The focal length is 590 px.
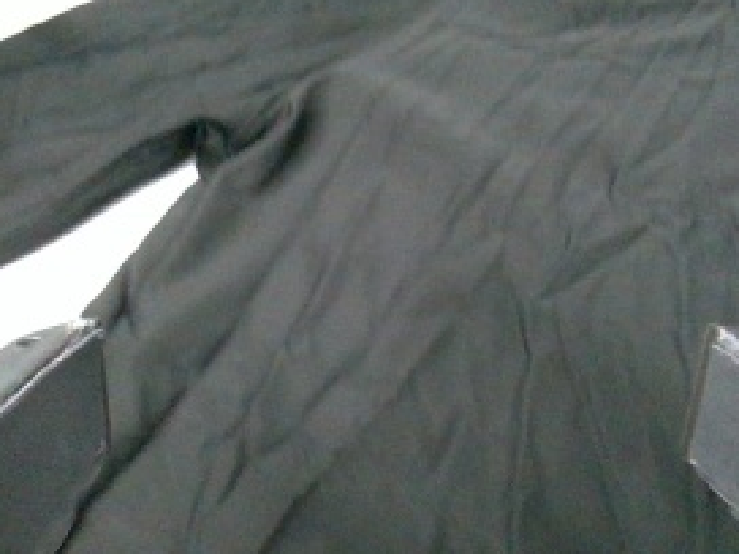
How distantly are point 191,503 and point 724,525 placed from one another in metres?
0.12

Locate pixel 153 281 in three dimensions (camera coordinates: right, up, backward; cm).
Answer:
(-7.1, -0.1, -19.0)

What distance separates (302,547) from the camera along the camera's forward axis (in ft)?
0.43

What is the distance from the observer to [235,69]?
264mm

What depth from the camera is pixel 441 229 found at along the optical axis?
183mm

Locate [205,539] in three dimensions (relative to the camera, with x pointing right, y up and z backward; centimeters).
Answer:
(-3.9, -6.2, -13.5)

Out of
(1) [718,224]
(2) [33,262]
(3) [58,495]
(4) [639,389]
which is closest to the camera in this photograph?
(3) [58,495]

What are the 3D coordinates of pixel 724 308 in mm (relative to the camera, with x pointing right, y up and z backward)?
(89, -8, -152)

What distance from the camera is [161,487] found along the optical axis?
14.5cm

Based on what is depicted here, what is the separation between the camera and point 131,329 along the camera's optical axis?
0.589 feet

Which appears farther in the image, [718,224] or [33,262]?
[33,262]

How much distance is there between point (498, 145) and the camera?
7.99 inches

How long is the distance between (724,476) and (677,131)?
0.473ft

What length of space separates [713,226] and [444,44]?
0.13 m

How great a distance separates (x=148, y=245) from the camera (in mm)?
201

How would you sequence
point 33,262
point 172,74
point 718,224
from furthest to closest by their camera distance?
point 172,74, point 33,262, point 718,224

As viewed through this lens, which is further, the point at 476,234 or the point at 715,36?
the point at 715,36

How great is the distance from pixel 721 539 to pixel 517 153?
0.12 m

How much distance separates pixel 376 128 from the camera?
0.22 m

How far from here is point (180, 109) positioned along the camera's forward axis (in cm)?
24.9

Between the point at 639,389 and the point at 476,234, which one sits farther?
the point at 476,234

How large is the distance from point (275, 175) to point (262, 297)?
0.05m

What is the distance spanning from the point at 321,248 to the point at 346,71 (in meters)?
0.09
